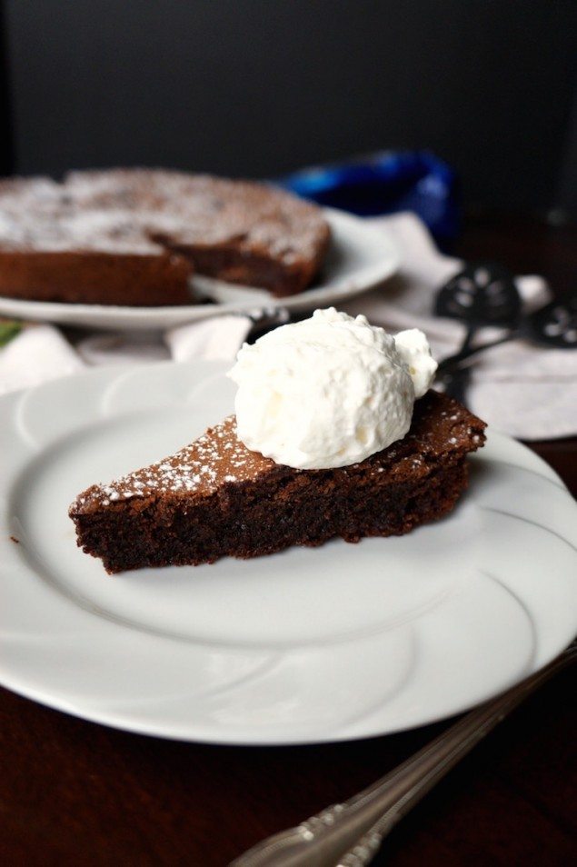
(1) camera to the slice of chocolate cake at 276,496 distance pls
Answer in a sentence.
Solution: The slice of chocolate cake at 276,496 has a depth from the camera of 35.2 centimetres.
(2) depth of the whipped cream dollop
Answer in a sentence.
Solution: In camera coordinates, the whipped cream dollop has a depth of 34.3 centimetres.
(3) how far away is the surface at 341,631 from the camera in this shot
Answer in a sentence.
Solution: As far as I can tell, the surface at 341,631 is 32.1 centimetres from the camera.
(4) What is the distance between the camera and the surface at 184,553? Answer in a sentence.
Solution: Along the camera's viewing axis, the surface at 184,553 is 34.8 centimetres out.
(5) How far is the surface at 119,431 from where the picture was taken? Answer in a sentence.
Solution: The camera is separated from the surface at 119,431 by 39.6 centimetres.
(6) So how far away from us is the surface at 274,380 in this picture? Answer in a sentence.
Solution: The z-distance from the camera to the surface at 274,380 is 34.6 centimetres.
